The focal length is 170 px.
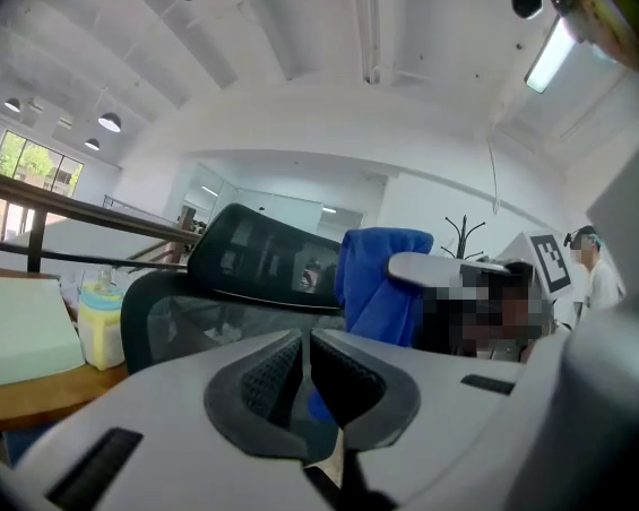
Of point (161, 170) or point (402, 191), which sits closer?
point (402, 191)

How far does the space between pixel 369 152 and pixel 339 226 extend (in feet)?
7.60

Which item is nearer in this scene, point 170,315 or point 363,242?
point 363,242

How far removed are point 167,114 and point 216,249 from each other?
5371 millimetres

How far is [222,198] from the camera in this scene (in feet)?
12.16

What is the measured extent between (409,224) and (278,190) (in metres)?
3.10

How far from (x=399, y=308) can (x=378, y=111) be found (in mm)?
2232

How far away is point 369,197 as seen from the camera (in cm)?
324.1

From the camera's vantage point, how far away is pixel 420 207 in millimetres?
1420

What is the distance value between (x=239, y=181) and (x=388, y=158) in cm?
370.6

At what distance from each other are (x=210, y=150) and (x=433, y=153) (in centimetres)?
280.5

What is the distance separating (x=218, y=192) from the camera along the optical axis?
356.3cm

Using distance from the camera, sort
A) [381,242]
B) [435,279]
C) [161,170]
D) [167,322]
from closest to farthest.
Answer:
[435,279] < [381,242] < [167,322] < [161,170]

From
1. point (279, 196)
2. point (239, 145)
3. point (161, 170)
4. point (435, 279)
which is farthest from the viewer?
point (279, 196)

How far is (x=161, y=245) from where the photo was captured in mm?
1814

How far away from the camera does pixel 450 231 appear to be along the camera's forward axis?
4.375 ft

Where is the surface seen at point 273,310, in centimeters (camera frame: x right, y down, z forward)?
(-9.0, 10.9, 32.1)

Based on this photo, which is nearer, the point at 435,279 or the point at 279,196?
the point at 435,279

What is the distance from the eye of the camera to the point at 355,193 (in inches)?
129.60

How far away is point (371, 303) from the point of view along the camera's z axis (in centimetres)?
13.8

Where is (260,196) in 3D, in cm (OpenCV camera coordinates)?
(-142.7, -145.6, 388.0)

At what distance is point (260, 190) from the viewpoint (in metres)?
3.80

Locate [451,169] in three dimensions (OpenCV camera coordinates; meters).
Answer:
(1.294, -0.813, 1.332)
